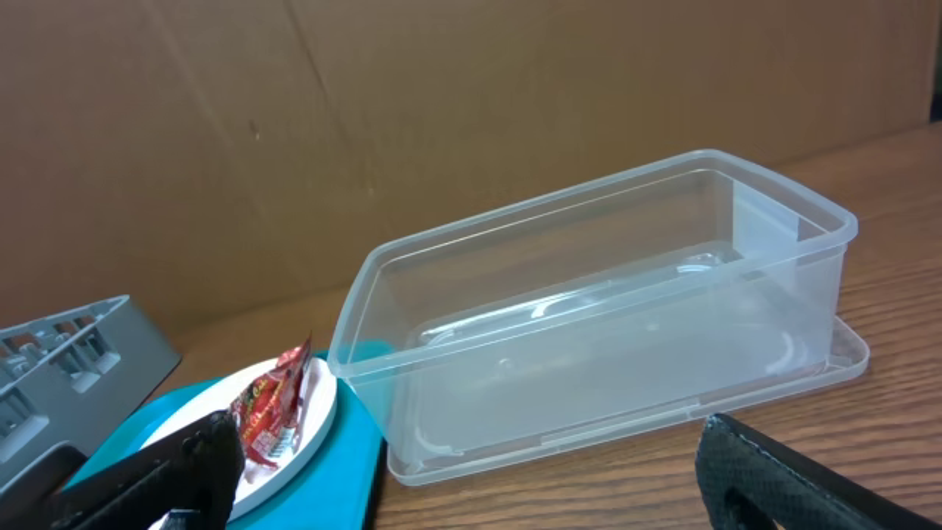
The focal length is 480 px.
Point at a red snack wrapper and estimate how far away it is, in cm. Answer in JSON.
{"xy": [267, 405], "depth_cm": 38.4}
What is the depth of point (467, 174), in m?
0.589
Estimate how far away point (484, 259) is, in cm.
44.0
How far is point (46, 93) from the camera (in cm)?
55.4
